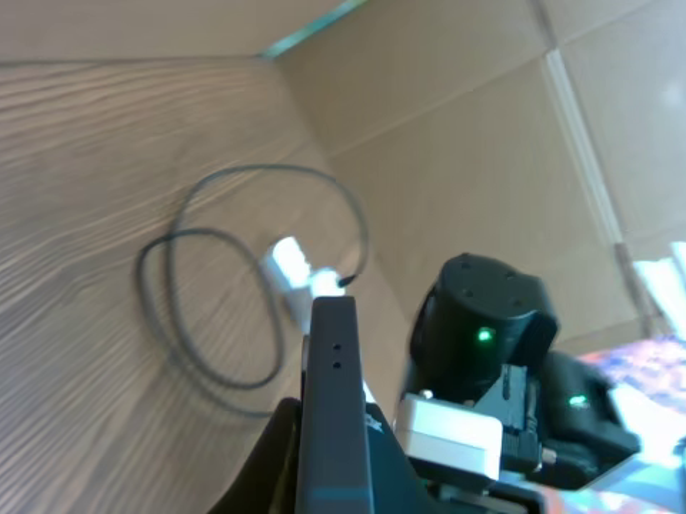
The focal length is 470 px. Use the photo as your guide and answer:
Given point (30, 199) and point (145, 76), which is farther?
point (145, 76)

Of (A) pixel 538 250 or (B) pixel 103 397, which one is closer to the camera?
(B) pixel 103 397

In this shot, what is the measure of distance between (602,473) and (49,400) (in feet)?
1.141

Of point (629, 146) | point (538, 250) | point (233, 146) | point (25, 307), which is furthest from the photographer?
point (538, 250)

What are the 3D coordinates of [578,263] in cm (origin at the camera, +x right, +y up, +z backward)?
(45.0, -1.2, -88.8)

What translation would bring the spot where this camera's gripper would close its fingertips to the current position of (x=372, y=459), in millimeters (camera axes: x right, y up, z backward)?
(6, 4, 27)

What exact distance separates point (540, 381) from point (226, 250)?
348 millimetres

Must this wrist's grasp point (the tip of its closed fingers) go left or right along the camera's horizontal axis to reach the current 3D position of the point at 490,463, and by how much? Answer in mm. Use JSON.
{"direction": "right", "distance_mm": 62}

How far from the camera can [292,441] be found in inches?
2.87

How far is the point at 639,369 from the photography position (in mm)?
948

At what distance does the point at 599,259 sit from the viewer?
0.876 m

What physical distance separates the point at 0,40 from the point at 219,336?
0.958 ft

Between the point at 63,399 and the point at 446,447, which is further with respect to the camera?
the point at 63,399

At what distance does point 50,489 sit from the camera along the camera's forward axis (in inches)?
10.68

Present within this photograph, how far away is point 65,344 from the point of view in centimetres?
31.2

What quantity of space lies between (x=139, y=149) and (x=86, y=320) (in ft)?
0.628

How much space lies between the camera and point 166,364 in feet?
1.261

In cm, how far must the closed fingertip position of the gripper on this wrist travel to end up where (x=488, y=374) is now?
19.1

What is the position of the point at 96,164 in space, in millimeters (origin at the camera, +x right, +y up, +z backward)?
(-212, 79, -394)

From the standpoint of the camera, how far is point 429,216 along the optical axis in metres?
0.920

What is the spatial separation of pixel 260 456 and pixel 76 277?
32.8cm

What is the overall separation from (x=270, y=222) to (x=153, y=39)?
0.841ft

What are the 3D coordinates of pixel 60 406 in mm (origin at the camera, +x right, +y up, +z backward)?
(-182, -96, -295)

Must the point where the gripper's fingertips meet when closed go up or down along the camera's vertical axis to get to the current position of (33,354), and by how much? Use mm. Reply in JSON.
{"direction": "down", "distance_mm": 29}

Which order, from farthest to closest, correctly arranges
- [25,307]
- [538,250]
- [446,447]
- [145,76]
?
[538,250]
[145,76]
[25,307]
[446,447]

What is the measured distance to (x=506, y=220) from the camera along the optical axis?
2.912 feet

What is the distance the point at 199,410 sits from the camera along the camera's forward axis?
0.398 m
